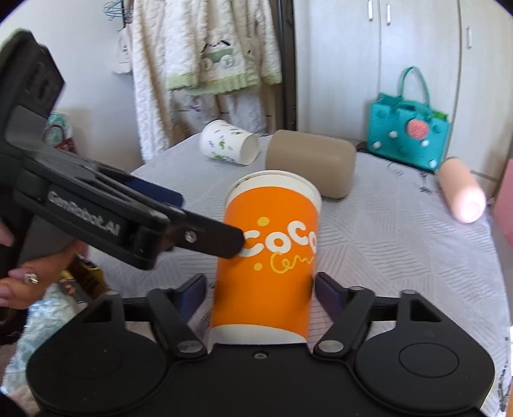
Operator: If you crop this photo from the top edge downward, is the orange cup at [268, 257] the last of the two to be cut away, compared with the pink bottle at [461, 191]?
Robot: yes
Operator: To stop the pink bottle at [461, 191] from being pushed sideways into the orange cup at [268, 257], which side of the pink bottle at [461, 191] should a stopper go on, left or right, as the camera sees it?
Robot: left
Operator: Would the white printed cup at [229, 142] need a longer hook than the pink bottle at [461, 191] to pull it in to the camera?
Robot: yes
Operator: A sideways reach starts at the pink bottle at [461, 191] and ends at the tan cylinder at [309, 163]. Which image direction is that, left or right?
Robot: left
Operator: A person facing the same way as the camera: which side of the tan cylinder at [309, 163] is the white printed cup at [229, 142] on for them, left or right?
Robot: left
